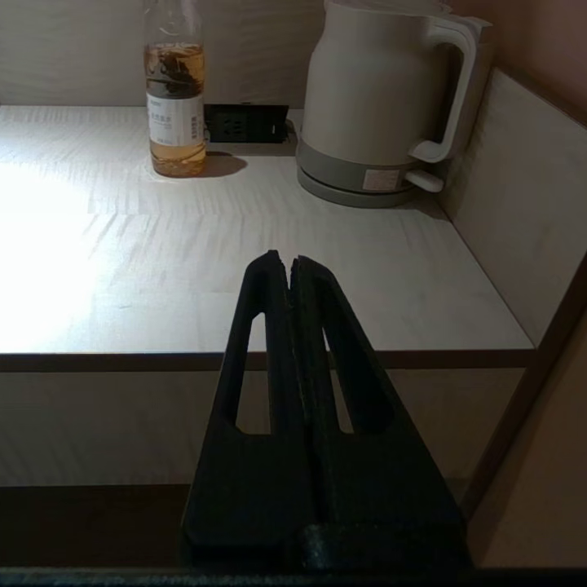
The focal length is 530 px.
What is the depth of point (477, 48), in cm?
43.1
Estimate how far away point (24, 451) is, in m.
0.435
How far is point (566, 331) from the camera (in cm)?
40.2
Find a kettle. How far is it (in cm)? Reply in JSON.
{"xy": [373, 133], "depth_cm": 51.1}
